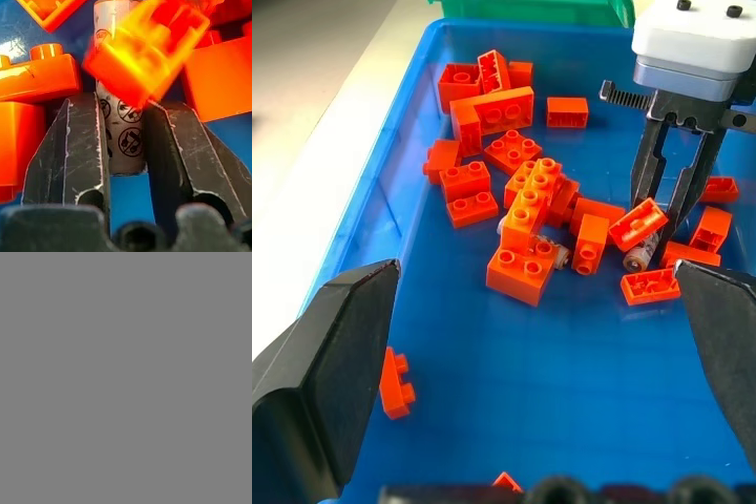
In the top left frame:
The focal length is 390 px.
How wide is the small orange brick at (147, 45) where the fingers would close on it, in inches?

0.6 inches

What distance is the silver-grey battery at (123, 127) from the camera at, in inches?

4.2 inches

The small orange brick at (147, 45): how long, in inches?

1.1 inches

